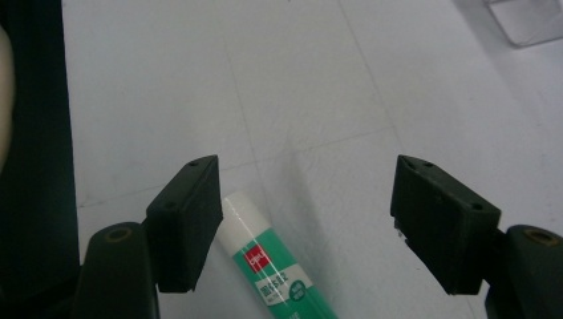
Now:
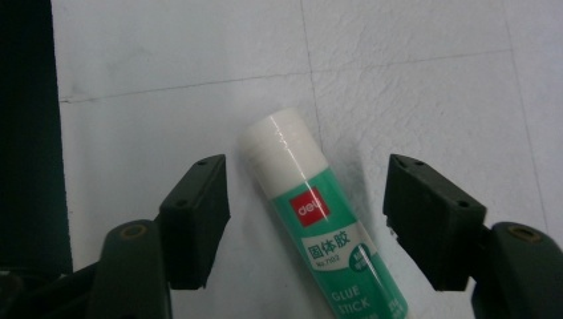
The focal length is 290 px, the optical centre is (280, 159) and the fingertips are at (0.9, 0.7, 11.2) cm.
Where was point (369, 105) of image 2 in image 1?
[300, 179]
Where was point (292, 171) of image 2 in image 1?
[244, 233]
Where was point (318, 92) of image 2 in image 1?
[262, 175]
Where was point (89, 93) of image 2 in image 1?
[98, 198]
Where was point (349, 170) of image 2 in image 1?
[292, 229]
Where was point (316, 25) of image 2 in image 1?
[256, 129]
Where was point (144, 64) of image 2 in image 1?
[137, 172]
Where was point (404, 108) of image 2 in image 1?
[325, 177]
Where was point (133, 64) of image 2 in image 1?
[130, 173]
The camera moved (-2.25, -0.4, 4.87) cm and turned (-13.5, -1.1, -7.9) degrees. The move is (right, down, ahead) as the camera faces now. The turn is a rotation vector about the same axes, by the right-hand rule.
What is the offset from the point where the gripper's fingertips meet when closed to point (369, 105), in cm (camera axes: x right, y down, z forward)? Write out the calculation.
In image 1: (300, 179)
Lens distortion: small
Without the rotation = (300, 179) rotated by (13.5, 1.1, 7.9) degrees = (308, 113)
Disparity in x = 308 - 369 = -61 px
Pixels from centre = 308 - 280 = 28 px
Depth = (focal length * move right - pixels from centre * move ahead) / disparity = (290 * (-2.25) - 28 * 4.87) / (-61) = (-652.5 - 136.36) / (-61) = -788.86 / (-61) = 12.9 cm
Right of the camera = (x - centre x) * depth / focal length = (369 - 280) * 12.9 / 290 = 4.0 cm
Down from the camera = (y - centre y) * depth / focal length = (105 - 159) * 12.9 / 290 = -2.4 cm
From the fingertips = (right, down, depth) - fingertips = (4.0, -2.4, 12.9) - (0.9, 0.7, 11.2) = (3.1, -3.1, 1.7) cm
Is that point where the fingertips would close? no
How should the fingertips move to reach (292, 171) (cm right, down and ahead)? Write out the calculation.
In image 1: (244, 233)
Lens distortion: small
Without the rotation = (244, 233) rotated by (13.5, 1.1, 7.9) degrees = (246, 158)
Disparity in x = 246 - 292 = -46 px
Pixels from centre = 246 - 280 = -34 px
Depth = (focal length * move right - pixels from centre * move ahead) / disparity = (290 * (-2.25) - (-34) * 4.87) / (-46) = (-652.5 - (-165.58)) / (-46) = -486.92 / (-46) = 10.6 cm
Right of the camera = (x - centre x) * depth / focal length = (292 - 280) * 10.6 / 290 = 0.4 cm
Down from the camera = (y - centre y) * depth / focal length = (171 - 159) * 10.6 / 290 = 0.4 cm
From the fingertips = (right, down, depth) - fingertips = (0.4, 0.4, 10.6) - (0.9, 0.7, 11.2) = (-0.5, -0.3, -0.6) cm
Is that point where the fingertips would close? yes
